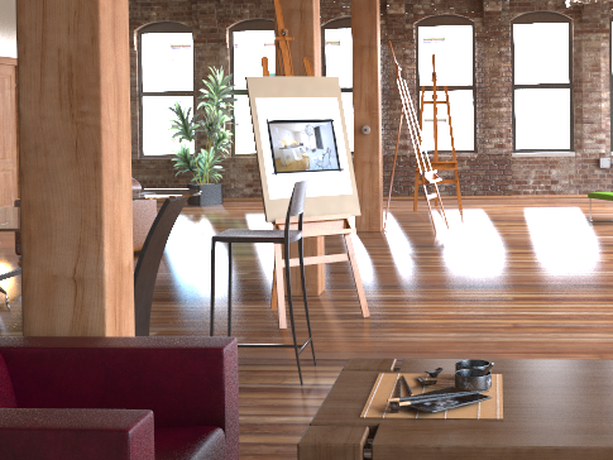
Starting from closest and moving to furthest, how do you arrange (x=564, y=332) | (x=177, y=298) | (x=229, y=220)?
1. (x=564, y=332)
2. (x=177, y=298)
3. (x=229, y=220)

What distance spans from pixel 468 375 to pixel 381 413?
37 centimetres

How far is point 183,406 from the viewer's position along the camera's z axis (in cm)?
353

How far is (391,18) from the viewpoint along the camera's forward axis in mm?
16834

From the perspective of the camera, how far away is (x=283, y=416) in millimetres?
4970

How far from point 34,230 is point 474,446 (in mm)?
1846

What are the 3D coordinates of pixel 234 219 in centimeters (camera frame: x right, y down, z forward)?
(-92, -15, 1449)

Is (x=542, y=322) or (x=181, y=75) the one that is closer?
(x=542, y=322)

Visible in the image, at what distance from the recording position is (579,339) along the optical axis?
21.0 ft

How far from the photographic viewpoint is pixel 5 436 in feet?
8.78

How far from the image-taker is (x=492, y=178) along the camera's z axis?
17.0 m

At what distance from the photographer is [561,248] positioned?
34.8 ft

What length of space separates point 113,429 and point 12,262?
27.3ft

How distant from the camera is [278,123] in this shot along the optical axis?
7.19 meters

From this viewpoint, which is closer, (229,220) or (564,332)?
(564,332)

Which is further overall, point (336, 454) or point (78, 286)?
point (78, 286)

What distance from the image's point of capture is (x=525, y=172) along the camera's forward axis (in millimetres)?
16902

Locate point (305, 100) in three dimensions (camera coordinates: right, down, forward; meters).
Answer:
(-0.01, -0.85, 7.32)

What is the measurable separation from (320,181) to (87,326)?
11.8 ft

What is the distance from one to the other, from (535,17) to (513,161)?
7.34ft

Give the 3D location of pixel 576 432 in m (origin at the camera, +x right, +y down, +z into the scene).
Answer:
(0.63, 0.47, 2.63)

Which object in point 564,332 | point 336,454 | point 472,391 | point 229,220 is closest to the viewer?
point 336,454

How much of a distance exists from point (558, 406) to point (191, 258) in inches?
310
